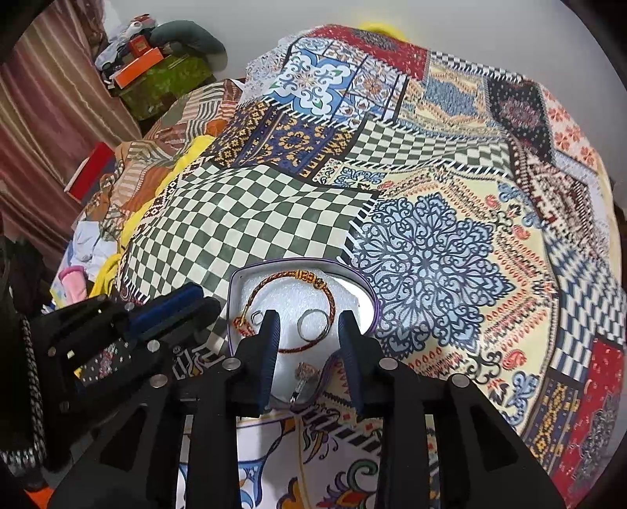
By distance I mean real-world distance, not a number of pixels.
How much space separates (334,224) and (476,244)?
0.12 m

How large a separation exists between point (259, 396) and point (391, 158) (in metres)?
0.27

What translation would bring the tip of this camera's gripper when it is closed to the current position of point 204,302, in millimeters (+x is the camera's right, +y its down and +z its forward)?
(-62, -10, 7)

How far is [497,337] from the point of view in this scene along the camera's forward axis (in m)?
0.11

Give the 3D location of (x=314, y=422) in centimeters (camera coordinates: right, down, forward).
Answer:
(0.5, 10.6, 13.1)

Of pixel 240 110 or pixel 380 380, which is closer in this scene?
pixel 380 380

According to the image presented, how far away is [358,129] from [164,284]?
0.30 metres

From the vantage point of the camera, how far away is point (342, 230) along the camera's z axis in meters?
0.18

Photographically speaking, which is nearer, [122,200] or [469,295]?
[469,295]

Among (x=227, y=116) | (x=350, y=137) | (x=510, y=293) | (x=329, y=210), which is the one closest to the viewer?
(x=510, y=293)

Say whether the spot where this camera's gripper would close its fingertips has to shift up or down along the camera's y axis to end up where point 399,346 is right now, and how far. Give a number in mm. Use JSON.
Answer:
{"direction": "down", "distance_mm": 22}

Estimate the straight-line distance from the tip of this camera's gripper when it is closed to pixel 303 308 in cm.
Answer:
2.4

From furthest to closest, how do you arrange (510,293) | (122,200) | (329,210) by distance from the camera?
(122,200) > (329,210) > (510,293)

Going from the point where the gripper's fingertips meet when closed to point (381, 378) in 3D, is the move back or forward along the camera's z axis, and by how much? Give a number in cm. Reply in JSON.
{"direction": "back", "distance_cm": 6.0}

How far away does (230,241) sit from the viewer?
20.7 centimetres

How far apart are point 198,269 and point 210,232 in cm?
3.7

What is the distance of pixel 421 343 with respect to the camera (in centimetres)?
13.9

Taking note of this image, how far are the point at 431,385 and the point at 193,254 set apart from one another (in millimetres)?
203

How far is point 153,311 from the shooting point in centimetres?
11.7

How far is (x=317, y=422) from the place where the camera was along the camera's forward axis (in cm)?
13.1

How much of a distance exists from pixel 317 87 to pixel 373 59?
0.14m

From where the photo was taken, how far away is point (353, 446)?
10.6 cm

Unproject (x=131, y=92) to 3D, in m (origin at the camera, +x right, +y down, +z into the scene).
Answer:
(-1.005, -0.957, 0.862)

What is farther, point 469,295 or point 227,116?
point 227,116

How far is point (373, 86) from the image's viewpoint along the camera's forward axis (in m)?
0.29

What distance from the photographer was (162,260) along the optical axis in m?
0.22

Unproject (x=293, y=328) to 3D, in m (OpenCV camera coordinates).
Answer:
(-0.008, 0.044, 0.150)
